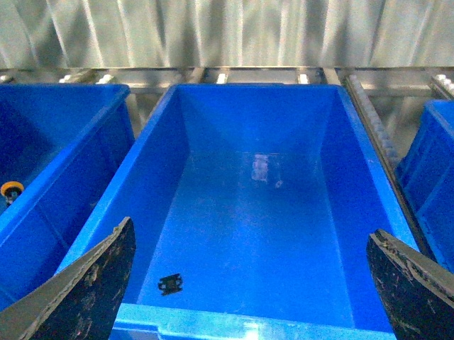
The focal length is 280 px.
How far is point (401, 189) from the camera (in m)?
0.514
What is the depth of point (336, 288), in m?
0.420
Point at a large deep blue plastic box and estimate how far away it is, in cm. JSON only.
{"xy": [254, 191], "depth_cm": 60.5}
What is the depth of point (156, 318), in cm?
22.4
